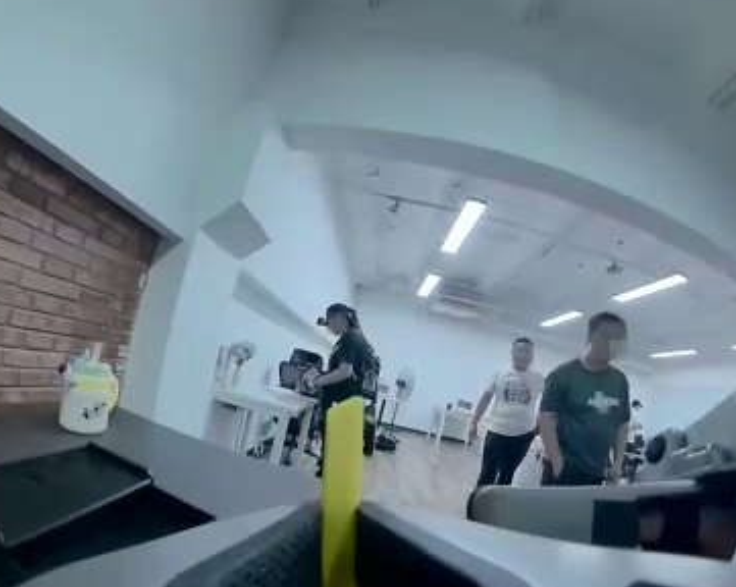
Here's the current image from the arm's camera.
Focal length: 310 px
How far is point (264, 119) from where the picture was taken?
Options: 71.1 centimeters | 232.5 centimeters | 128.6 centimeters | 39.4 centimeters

128.6 centimeters

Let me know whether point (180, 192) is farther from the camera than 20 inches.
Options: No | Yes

Yes

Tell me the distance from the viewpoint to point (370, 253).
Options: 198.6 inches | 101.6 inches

198.6 inches

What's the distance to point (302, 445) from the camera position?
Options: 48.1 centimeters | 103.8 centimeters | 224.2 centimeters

224.2 centimeters

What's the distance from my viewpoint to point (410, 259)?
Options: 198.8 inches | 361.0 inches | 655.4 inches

198.8 inches

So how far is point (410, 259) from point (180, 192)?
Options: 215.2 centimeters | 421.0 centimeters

421.0 centimeters

